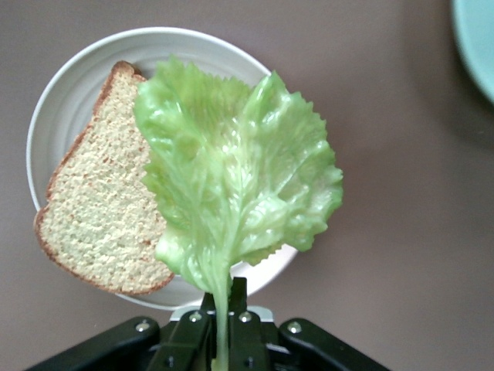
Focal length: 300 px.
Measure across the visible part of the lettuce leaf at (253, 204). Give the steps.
Actual span ≈ 8.3 cm
Edges: (165, 219), (342, 189)
Span in the image = √((342 − 165)² + (219 − 189)²) = 180 px
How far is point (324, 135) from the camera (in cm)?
13.6
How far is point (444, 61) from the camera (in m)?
0.19
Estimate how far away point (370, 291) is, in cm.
24.8
